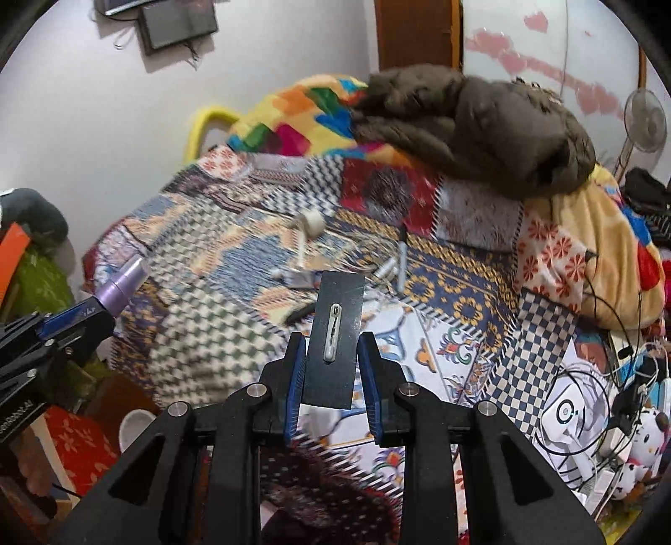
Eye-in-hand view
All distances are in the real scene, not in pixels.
[request] Length of the straight line joining the spot at x=388, y=287 and the spot at x=362, y=445?
[reply] 19.4 cm.
[request] Say which is nearer to the lens: the spot at x=388, y=112 or the spot at x=388, y=287.
[reply] The spot at x=388, y=287.
[request] For this image, determine the depth of the spot at x=276, y=136.
[reply] 64.6 cm.
[request] What's the distance from my viewpoint to the spot at x=525, y=321?
[reply] 30.2 cm.
[request] distance from camera to the spot at x=395, y=188?
[reply] 46.1 cm.
